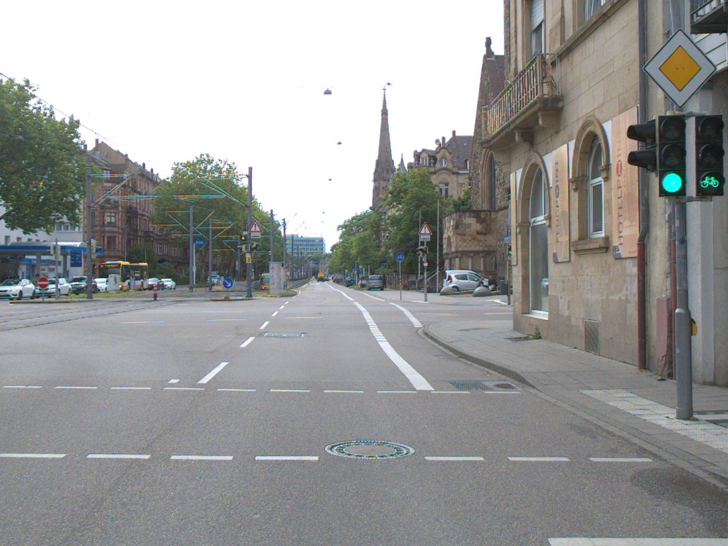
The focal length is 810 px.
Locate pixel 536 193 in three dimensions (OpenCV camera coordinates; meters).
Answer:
(4.16, -1.82, 19.58)

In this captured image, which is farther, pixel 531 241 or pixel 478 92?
pixel 478 92

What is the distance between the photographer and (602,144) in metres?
14.0

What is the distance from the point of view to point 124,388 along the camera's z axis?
34.1 feet

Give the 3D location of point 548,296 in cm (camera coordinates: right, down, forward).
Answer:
(405, 50, 1791)

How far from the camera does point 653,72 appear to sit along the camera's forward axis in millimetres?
8597

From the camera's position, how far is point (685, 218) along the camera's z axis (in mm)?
11407

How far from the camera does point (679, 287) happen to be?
11327 mm

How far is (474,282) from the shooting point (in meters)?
63.0

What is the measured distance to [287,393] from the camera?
33.6 ft

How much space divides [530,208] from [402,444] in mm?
13427

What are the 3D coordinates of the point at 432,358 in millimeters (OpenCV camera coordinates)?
(1326, 1576, 15751)

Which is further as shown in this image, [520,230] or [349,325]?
[349,325]

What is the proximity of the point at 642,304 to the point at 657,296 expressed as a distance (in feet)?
1.52

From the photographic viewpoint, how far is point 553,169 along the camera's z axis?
16906 millimetres

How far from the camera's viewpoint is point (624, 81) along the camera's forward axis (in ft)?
42.8

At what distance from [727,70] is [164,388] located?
843 centimetres

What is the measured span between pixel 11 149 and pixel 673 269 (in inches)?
2742

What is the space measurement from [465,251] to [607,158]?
57366mm

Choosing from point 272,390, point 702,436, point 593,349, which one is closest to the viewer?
point 702,436

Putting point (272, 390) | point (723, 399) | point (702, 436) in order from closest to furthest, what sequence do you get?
1. point (702, 436)
2. point (723, 399)
3. point (272, 390)

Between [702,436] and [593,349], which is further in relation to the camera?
[593,349]

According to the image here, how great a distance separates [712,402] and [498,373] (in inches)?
153
